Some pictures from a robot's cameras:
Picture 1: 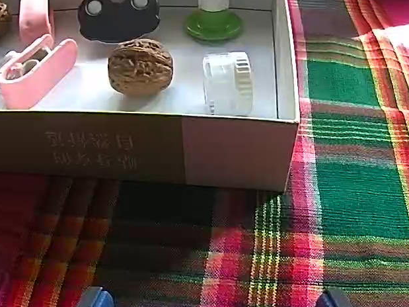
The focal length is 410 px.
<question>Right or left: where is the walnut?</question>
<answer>Left</answer>
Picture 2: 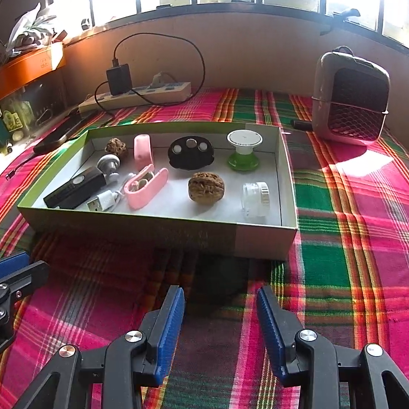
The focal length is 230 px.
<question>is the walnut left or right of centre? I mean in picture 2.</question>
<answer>Left</answer>
